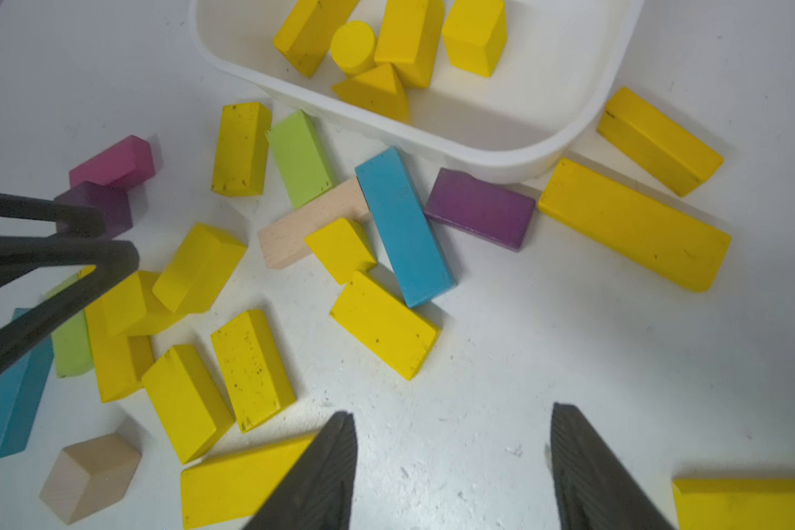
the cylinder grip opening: 3 centimetres
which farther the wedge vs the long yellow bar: the wedge
